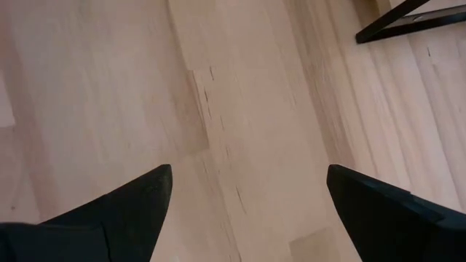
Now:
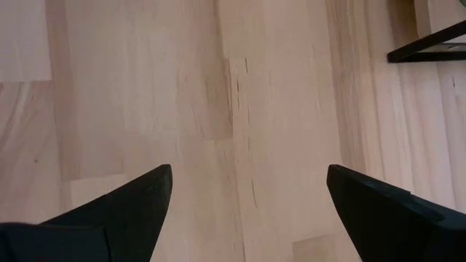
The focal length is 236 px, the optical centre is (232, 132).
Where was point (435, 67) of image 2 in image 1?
[406, 39]
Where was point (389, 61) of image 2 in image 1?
[357, 42]
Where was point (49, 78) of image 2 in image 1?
[13, 123]
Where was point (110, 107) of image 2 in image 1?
[79, 141]
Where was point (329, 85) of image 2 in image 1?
[300, 78]
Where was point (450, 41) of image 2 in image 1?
[412, 12]
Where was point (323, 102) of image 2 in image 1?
[297, 96]
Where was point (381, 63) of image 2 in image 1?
[350, 46]
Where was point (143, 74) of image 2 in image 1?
[107, 102]
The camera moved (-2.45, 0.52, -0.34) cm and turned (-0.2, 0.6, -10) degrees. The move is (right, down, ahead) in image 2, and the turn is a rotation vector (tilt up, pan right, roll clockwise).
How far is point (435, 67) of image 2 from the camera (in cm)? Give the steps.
Same point in image 1: (406, 39)
Lens distortion: small
Without the rotation = (406, 39) rotated by (0.2, -0.6, 10) degrees = (416, 70)
Parallax in x = 416 − 435 = -19 px
Pixels from centre = 416 − 232 = 184 px
Depth = (focal length × move right − pixels from centre × move ahead) / parallax = (236 × (-2.45) − 184 × (-0.34)) / (-19) = (-578.2 − (-62.56)) / (-19) = -515.64 / (-19) = 27.1 cm
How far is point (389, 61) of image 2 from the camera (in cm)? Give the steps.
Same point in image 1: (357, 42)
Lens distortion: small
Without the rotation = (357, 42) rotated by (0.2, -0.6, 10) degrees = (368, 64)
Parallax in x = 368 − 389 = -21 px
Pixels from centre = 368 − 232 = 136 px
Depth = (focal length × move right − pixels from centre × move ahead) / parallax = (236 × (-2.45) − 136 × (-0.34)) / (-21) = (-578.2 − (-46.24)) / (-21) = -531.96 / (-21) = 25.3 cm
